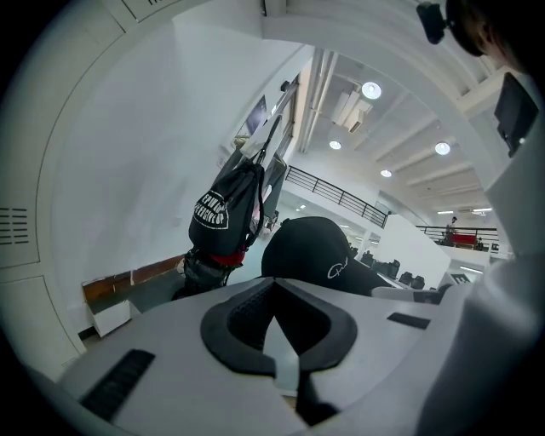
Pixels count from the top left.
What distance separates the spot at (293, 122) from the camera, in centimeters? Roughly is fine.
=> 425 cm
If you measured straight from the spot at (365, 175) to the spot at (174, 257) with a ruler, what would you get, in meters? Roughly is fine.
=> 7.93 m
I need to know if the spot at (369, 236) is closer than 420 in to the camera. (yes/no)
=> Yes
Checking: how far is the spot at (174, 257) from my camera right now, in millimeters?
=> 1080 mm
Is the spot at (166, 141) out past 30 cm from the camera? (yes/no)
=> Yes
